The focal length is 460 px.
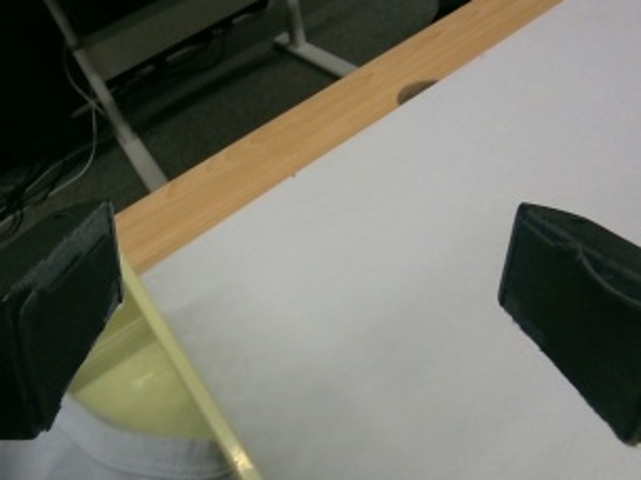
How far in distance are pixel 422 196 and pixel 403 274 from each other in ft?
0.21

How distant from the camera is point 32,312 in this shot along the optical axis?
65 mm

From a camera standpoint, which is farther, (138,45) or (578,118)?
(138,45)

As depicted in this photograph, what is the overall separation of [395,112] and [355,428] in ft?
0.82

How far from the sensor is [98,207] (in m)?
0.09

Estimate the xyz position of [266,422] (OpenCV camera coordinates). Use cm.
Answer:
(-2.7, 9.1, 22.6)

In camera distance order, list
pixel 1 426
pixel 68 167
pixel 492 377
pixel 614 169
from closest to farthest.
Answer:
1. pixel 1 426
2. pixel 492 377
3. pixel 614 169
4. pixel 68 167

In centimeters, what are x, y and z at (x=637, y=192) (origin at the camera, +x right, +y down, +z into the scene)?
(18.5, -2.8, 28.5)

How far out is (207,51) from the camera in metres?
1.94

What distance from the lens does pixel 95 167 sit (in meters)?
1.53

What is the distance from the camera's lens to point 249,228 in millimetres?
313

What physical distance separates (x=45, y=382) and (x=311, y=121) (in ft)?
1.22

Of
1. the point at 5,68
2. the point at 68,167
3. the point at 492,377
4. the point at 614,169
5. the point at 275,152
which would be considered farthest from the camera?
the point at 68,167

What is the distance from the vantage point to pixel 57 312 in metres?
0.07

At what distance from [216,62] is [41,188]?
85.1cm

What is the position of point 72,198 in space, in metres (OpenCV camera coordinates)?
(-0.817, -0.136, 1.437)

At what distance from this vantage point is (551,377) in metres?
0.22

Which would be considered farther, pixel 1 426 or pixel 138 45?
pixel 138 45

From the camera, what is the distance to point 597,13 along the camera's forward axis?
0.42 meters

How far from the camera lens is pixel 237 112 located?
1.58 m

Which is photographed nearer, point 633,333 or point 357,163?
point 633,333

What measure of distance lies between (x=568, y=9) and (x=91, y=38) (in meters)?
1.37

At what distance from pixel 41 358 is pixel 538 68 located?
1.344 feet
